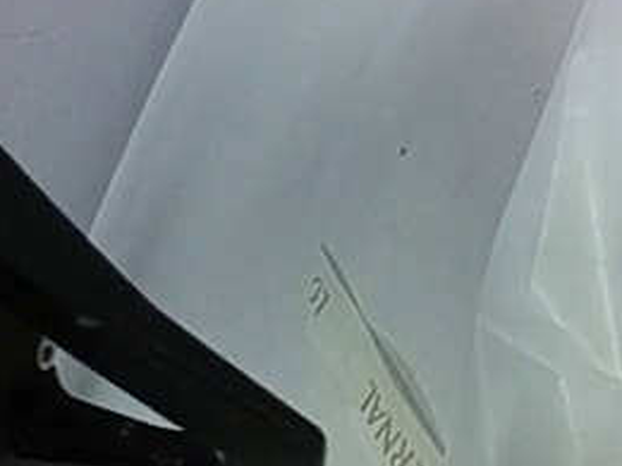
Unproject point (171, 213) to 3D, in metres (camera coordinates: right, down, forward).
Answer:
(-0.080, -0.011, 0.470)

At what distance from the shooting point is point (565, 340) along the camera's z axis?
0.10 meters

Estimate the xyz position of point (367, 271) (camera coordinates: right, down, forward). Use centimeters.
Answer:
(2.0, 1.3, 28.8)

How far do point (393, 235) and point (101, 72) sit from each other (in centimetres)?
37.7

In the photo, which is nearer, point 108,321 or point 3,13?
point 108,321

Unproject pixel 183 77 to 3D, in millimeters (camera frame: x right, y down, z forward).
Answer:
(-86, -105, 545)

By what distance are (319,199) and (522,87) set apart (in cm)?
10.8

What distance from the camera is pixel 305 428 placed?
115 millimetres

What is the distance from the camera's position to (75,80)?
0.58 metres

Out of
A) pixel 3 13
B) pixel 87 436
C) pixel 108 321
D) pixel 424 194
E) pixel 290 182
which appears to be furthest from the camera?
pixel 3 13

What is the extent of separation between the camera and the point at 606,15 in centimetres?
10.7

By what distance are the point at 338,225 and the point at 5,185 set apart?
19.5cm

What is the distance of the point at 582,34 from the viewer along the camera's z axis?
0.11m

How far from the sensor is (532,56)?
256 mm

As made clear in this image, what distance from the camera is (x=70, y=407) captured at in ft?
0.48

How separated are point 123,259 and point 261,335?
0.21 meters

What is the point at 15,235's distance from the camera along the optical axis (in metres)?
0.12

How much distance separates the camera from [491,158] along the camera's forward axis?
0.25 meters

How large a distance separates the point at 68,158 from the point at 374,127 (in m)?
0.34

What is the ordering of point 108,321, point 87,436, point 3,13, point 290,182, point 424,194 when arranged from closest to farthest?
point 108,321, point 87,436, point 424,194, point 290,182, point 3,13

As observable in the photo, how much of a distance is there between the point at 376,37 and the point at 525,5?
89 millimetres

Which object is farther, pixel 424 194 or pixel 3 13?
pixel 3 13
